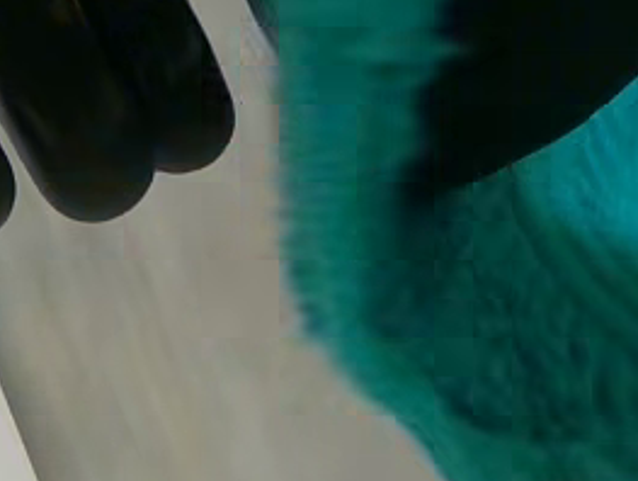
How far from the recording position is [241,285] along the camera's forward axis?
0.623m

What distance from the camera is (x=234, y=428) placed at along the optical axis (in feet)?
2.078

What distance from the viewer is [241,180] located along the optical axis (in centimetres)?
61.5

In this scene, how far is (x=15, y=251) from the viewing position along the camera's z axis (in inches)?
24.77

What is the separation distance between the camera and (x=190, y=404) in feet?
2.079

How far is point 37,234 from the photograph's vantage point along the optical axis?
0.627 m

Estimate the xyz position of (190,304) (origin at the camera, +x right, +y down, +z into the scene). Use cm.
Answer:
(-8.6, 4.2, 62.6)

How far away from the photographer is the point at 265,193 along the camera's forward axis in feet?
2.021

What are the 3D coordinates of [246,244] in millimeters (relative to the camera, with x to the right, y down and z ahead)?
(-49, 2, 619)

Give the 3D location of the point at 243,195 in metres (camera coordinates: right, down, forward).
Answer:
(-0.050, -0.029, 0.616)

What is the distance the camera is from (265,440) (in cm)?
63.2

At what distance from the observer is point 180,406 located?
635 millimetres

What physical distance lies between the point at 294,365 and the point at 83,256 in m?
0.158
